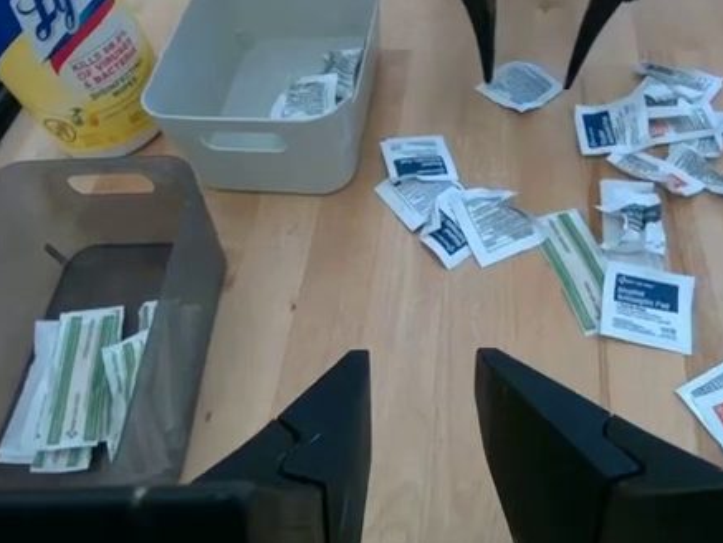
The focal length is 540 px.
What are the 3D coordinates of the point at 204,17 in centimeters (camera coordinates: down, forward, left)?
(-19.7, 41.5, 12.2)

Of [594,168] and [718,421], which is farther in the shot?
[594,168]

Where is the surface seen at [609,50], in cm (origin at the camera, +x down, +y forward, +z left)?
(-18.2, 43.6, -20.4)

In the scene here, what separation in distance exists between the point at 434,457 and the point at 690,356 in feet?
0.516

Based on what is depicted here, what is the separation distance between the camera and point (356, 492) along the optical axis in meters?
0.080

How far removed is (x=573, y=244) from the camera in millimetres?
346

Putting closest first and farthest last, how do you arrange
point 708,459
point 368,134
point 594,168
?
point 708,459 < point 594,168 < point 368,134

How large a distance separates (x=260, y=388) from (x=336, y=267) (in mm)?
93

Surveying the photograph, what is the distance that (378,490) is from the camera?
28.5 centimetres

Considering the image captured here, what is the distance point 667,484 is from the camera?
0.056 metres

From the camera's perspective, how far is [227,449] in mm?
306

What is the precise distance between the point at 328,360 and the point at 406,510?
96 millimetres

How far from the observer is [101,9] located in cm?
35.8

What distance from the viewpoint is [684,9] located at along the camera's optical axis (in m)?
0.450

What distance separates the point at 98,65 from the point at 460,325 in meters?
0.306

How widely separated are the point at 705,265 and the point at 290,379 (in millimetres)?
266

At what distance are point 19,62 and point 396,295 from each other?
29.2cm

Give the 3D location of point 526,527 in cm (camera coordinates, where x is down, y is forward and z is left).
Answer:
(3.9, 8.0, -2.5)

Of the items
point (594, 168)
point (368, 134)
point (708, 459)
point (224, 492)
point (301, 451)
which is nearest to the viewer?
point (224, 492)

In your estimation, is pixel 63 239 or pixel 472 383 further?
pixel 63 239

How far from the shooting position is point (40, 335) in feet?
1.129

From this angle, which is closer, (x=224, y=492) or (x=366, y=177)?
(x=224, y=492)

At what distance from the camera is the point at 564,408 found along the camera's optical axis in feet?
0.252
